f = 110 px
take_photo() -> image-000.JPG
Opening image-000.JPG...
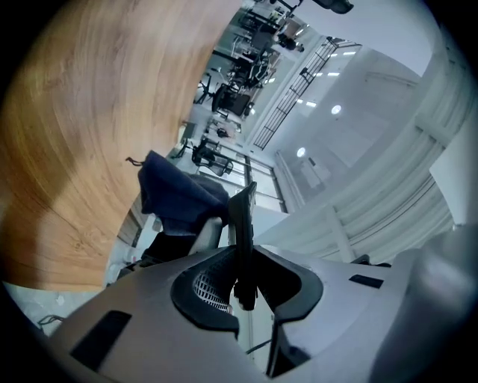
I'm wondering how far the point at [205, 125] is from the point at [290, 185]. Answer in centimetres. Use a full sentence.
The point at [205, 125] lies at a distance from the point at [290, 185] of about 502 cm.

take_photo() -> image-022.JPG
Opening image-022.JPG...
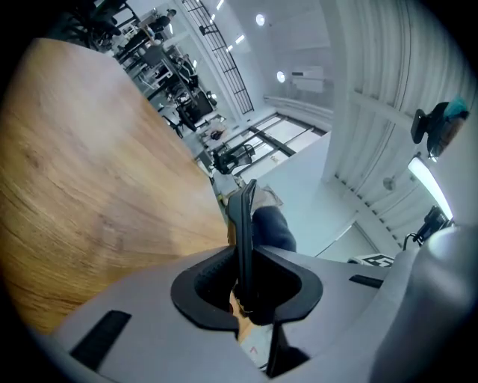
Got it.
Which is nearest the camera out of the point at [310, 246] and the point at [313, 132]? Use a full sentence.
In the depth comparison of the point at [310, 246] and the point at [313, 132], the closer one is the point at [310, 246].

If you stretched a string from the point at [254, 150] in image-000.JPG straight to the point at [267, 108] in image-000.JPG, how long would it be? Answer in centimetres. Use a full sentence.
distance from the point at [254, 150] in image-000.JPG to the point at [267, 108] in image-000.JPG is roughly 251 cm

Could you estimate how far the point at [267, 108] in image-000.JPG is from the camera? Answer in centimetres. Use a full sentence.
Measured from the camera, the point at [267, 108] in image-000.JPG is 521 cm away.

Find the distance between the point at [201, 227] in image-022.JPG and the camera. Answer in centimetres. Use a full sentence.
The scene depth at the point at [201, 227] in image-022.JPG is 35 cm.

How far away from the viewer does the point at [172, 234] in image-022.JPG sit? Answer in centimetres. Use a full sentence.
The scene depth at the point at [172, 234] in image-022.JPG is 22 cm.

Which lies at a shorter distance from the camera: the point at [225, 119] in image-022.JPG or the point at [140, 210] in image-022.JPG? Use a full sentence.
Out of the point at [225, 119] in image-022.JPG and the point at [140, 210] in image-022.JPG, closest to the camera is the point at [140, 210] in image-022.JPG.

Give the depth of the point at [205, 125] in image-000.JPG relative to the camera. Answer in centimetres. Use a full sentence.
The photo places the point at [205, 125] in image-000.JPG at a depth of 461 cm.

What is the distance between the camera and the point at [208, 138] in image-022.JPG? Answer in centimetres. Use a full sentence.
Looking through the camera, the point at [208, 138] in image-022.JPG is about 506 cm away.

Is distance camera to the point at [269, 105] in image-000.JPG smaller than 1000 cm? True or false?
true

